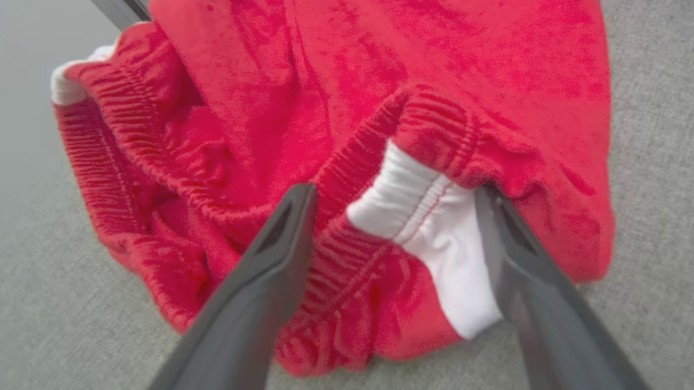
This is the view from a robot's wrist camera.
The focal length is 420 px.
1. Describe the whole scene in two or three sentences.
A crumpled red garment with white sections and gathered elastic edging lies on a grey, textured surface. Two dark gripper fingers reach in from the bottom of the view, on either side of a white part of the fabric.
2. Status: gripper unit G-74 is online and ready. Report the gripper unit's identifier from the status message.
The gripper unit's identifier is G-74.
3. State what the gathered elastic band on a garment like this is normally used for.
It stretches to let the garment be pulled on and then holds it snugly in place.
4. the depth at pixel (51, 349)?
18.2 cm
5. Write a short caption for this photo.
A robot gripper is poised over a rumpled red and white garment.
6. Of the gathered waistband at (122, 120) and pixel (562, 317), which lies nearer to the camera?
pixel (562, 317)
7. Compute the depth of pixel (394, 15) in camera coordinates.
17.8 cm
